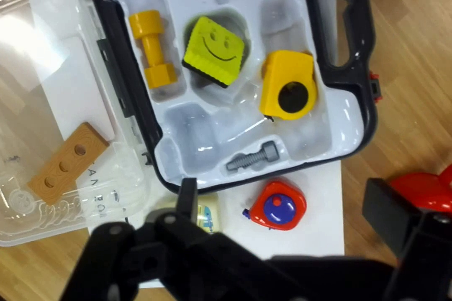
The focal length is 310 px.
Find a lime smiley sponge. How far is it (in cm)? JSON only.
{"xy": [214, 50], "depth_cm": 27.8}
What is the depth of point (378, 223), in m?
0.146
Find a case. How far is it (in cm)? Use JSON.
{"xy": [205, 126], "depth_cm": 33.2}
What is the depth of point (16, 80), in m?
0.370
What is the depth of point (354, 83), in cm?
28.2
